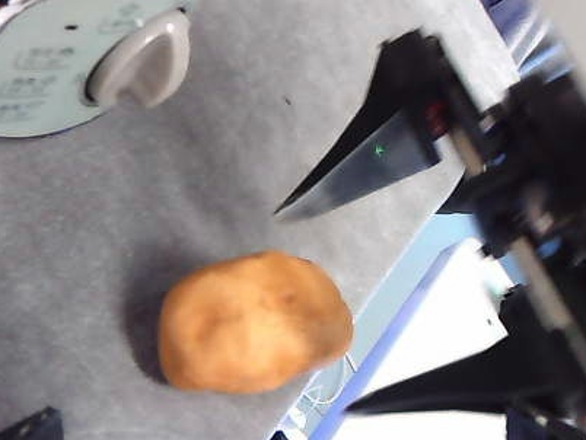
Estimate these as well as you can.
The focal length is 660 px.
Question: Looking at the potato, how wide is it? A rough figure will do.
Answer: 2 in.

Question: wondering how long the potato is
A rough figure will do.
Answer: 3 in.

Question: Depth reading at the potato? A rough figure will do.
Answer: 10 in.

